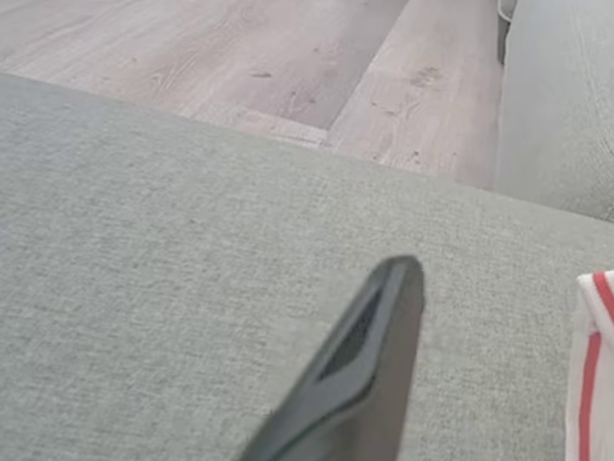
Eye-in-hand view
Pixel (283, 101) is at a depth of 50.3 inches.
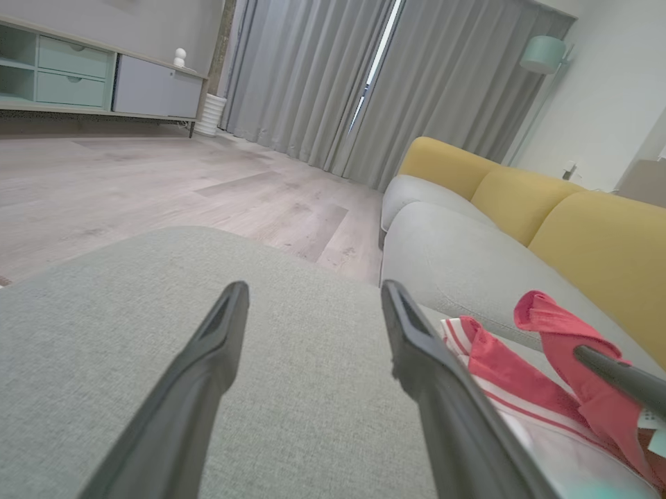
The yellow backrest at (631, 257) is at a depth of 39.7 inches.
